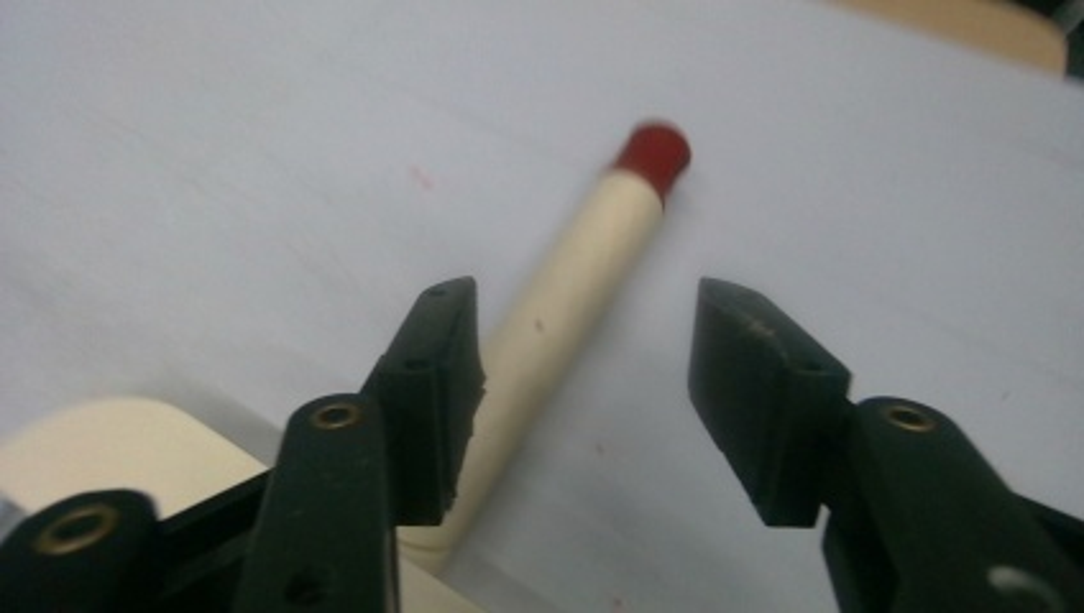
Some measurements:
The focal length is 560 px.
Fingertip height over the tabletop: 5 centimeters.
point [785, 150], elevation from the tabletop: 0 centimeters.
